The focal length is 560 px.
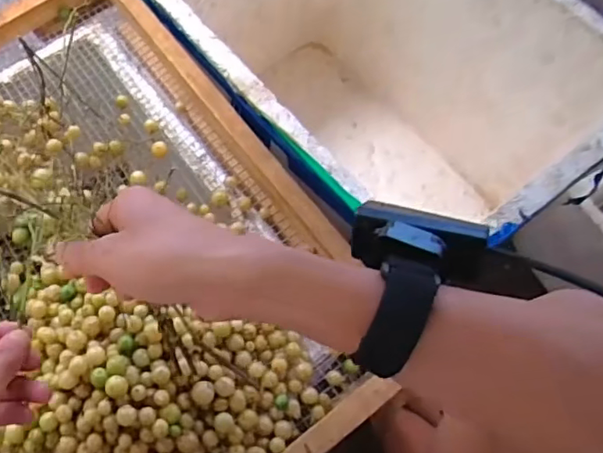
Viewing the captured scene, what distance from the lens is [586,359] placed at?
10.75 inches

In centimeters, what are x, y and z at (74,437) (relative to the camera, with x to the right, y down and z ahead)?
(-18.6, 17.3, 42.8)

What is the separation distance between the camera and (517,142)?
78.8 cm

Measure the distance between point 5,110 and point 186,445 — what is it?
0.382 m

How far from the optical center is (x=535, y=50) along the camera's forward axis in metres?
0.704

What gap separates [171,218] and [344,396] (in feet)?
0.861

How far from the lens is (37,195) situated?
528mm

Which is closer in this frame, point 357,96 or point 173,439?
point 173,439

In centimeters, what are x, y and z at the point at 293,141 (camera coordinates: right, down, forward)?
(-1.1, -8.2, 54.1)

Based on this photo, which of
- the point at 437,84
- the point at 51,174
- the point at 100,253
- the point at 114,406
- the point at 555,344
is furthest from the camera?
the point at 437,84

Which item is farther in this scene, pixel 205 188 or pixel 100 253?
pixel 205 188

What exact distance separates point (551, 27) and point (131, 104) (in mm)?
465

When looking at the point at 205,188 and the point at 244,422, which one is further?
the point at 205,188

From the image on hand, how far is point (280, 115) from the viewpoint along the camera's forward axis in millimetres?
555

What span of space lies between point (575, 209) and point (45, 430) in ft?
2.135

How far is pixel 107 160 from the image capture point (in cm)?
55.8

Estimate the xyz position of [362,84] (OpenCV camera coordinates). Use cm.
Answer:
(9.0, -23.1, 93.3)

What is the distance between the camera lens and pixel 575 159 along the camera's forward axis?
57.4 centimetres

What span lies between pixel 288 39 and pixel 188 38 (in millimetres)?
358

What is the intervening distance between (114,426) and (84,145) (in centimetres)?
29.4

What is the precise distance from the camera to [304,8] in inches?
34.22

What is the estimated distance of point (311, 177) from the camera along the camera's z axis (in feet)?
1.787

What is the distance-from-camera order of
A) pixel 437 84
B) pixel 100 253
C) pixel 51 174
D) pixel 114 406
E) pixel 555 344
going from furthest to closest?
pixel 437 84
pixel 51 174
pixel 114 406
pixel 100 253
pixel 555 344
